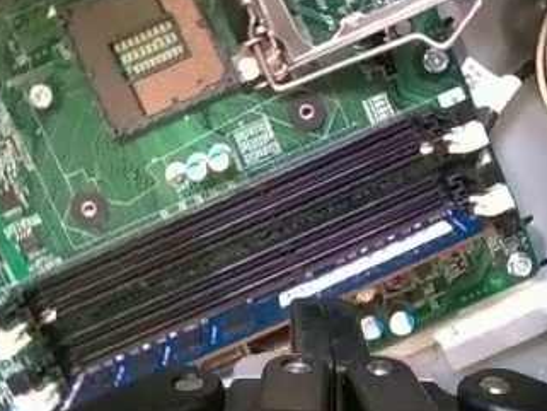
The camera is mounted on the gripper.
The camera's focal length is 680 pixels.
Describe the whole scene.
A green motherboard fills most of the view, with an open CPU socket at the top and a row of long dark memory slots running diagonally below it. A blue memory module with a white label sits along the lower edge of the slots. A black gripper with visible screws comes in from the bottom of the photo.
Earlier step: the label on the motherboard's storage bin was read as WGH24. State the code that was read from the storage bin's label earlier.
The code read from the storage bin's label was WGH24.
Check whether the point @ column 368, row 261 lies at a greater depth than the spot at column 328, row 360.
yes
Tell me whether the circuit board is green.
Yes, it is green.
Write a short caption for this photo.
A black gripper reaches toward the memory slots of a green computer motherboard.
Check: the spot at column 292, row 341 nearer than 6.3 centimetres to camera?
no
